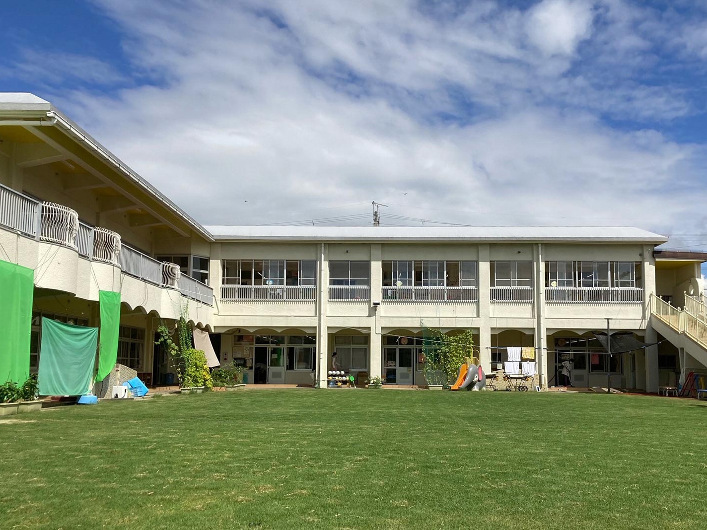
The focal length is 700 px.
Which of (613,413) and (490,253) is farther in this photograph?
(490,253)

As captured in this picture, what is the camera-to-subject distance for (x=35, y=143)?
60.8ft

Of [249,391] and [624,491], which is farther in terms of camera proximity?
[249,391]

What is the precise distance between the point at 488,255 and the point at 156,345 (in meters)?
15.5

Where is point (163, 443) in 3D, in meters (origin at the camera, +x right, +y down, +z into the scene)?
(-2.67, 2.51, 9.86)

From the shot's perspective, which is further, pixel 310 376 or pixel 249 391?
pixel 310 376

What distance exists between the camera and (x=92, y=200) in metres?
24.4

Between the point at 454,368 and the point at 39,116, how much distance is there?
20.2m

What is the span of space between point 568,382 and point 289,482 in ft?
96.6

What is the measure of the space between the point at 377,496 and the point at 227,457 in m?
2.74

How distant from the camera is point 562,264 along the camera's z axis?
108 ft

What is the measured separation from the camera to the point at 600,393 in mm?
27738

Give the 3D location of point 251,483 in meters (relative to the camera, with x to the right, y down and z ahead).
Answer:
(-1.04, 2.22, 7.14)

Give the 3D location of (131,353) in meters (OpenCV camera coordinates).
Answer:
(-8.79, 3.51, 27.86)

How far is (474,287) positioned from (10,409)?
878 inches

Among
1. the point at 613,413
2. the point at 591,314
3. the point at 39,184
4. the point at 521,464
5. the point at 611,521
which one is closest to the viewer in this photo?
the point at 611,521

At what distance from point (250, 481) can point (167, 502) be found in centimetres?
112

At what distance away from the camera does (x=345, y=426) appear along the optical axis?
41.5ft

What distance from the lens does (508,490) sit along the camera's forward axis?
22.9 ft

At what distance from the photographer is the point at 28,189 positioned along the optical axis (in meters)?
19.7

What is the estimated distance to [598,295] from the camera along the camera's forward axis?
32178 millimetres

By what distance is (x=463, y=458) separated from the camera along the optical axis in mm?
8847

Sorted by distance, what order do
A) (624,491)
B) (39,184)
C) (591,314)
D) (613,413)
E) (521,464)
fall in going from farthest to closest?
(591,314), (39,184), (613,413), (521,464), (624,491)
